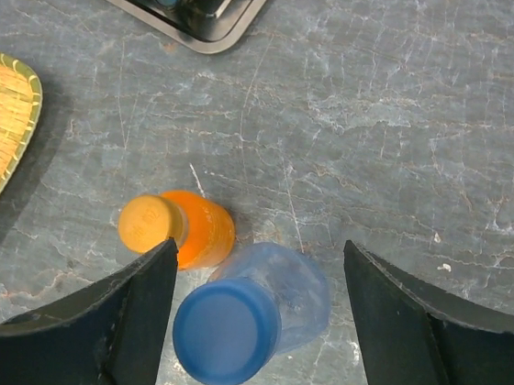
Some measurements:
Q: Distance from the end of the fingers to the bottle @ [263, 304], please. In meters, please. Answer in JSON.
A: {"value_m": 0.039}
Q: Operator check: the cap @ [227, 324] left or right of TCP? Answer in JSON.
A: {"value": "left"}
